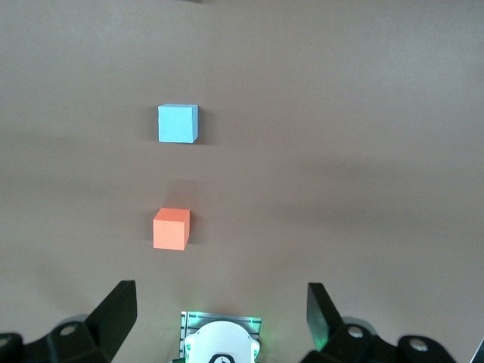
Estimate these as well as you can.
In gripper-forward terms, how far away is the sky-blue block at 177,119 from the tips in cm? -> 34.6 cm
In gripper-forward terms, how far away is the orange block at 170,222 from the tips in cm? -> 39.8 cm
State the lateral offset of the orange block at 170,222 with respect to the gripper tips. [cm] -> left 12.7 cm
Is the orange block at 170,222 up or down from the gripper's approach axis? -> down
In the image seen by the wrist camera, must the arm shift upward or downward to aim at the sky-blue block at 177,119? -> up
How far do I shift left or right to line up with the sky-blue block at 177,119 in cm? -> left 9.8 cm
